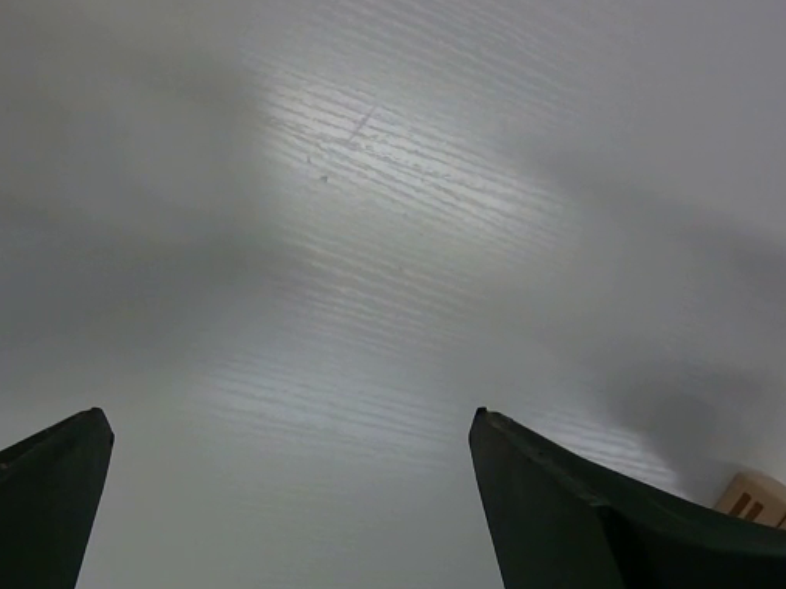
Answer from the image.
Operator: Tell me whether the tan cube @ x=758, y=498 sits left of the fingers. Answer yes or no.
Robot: No
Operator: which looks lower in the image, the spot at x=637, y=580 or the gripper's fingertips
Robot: The spot at x=637, y=580
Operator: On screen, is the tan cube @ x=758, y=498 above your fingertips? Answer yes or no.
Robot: No
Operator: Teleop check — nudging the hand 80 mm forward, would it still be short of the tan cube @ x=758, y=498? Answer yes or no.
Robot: No
